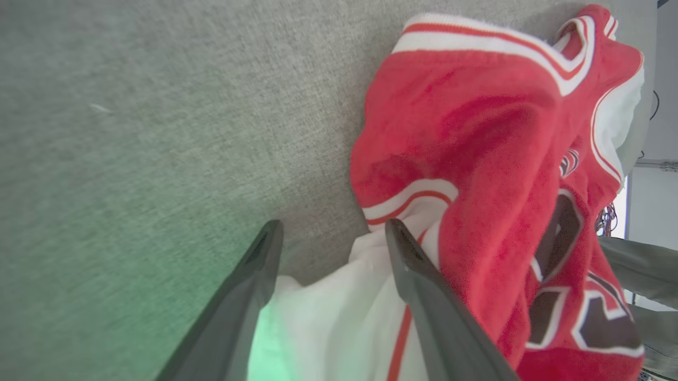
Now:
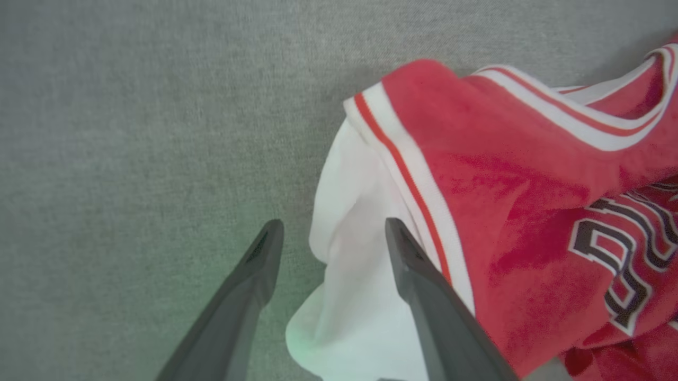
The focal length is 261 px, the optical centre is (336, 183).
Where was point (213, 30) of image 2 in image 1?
out of view
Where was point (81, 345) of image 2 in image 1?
out of view
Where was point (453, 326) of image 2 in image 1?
on the gripper
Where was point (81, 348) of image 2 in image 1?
out of view
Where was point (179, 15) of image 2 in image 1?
out of view
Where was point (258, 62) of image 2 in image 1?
out of view
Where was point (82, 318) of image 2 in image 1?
out of view
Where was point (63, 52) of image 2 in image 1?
out of view
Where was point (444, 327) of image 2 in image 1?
on the gripper
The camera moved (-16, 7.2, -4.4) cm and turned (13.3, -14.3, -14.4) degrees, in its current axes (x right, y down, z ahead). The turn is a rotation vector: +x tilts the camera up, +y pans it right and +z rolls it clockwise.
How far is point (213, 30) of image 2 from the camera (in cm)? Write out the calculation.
In image 1: out of view, so can't triangulate
Estimated depth ≈ 11.8 cm
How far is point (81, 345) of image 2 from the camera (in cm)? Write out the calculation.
In image 1: out of view, so can't triangulate
Estimated depth ≈ 11.1 cm
